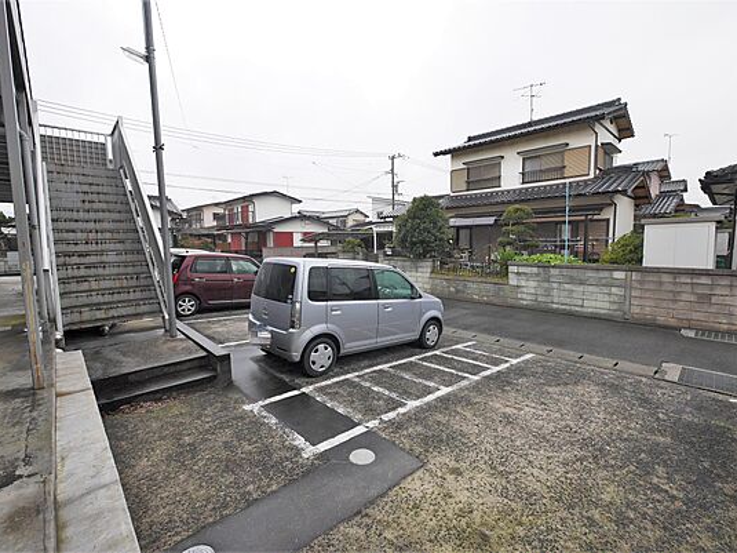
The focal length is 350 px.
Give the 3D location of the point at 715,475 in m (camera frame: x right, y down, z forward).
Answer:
(2.70, 1.54, 2.64)

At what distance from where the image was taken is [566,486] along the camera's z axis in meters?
2.52

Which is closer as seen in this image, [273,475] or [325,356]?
[273,475]

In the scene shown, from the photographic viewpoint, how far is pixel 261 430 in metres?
3.31

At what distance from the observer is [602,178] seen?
1316 centimetres

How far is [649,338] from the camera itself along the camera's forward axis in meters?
6.31

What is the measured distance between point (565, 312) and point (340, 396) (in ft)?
22.1

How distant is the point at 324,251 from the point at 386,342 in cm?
1663

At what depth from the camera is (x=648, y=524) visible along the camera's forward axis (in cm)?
217

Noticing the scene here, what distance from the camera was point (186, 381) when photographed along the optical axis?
13.6 feet

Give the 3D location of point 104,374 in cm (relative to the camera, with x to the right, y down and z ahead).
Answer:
(-273, 101, 380)

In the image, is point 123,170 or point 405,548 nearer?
point 405,548

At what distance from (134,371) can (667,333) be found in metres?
8.70

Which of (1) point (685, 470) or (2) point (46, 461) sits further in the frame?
(1) point (685, 470)

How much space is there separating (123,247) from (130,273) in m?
0.61

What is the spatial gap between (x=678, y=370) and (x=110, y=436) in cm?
681

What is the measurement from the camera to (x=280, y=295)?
181 inches

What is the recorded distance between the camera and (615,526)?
2156mm

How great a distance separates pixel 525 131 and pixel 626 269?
9.86 meters

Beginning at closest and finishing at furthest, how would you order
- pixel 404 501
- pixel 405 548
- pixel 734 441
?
pixel 405 548
pixel 404 501
pixel 734 441

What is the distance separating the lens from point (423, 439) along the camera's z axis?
10.3 ft

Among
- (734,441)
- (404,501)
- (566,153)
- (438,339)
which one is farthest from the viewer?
(566,153)

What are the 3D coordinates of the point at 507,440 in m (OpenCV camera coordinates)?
(1.25, 1.47, 3.13)
